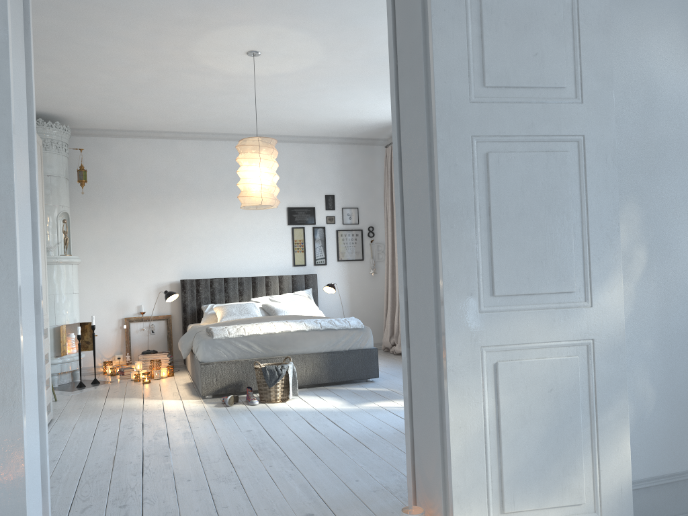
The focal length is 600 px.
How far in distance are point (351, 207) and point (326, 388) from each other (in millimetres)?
3139

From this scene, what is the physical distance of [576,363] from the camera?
208cm

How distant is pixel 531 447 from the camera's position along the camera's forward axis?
80.6 inches

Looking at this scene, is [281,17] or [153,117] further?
[153,117]

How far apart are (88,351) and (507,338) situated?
6001mm

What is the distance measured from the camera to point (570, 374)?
2075 millimetres

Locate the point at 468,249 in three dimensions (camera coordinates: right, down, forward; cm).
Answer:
(42, -7, 202)

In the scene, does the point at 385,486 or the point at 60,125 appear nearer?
the point at 385,486

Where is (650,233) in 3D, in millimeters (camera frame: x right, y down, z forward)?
(1227, -142, 2383)

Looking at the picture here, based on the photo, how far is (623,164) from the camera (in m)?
2.35

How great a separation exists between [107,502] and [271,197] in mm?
2486

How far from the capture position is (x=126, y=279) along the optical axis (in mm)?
7008

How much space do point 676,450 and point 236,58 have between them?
4.10 meters

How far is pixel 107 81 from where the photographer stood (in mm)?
5260

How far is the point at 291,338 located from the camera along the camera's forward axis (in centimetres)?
536

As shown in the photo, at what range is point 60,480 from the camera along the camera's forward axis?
317 centimetres

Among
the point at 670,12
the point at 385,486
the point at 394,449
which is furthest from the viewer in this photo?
the point at 394,449

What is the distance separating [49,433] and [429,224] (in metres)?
3.43

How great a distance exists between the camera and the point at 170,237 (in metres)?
7.18

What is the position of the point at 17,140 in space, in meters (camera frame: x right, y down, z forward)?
(-0.94, -0.37, 1.71)

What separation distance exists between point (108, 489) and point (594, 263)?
253cm

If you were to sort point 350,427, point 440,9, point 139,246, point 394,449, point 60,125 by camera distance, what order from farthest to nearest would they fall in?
point 139,246
point 60,125
point 350,427
point 394,449
point 440,9
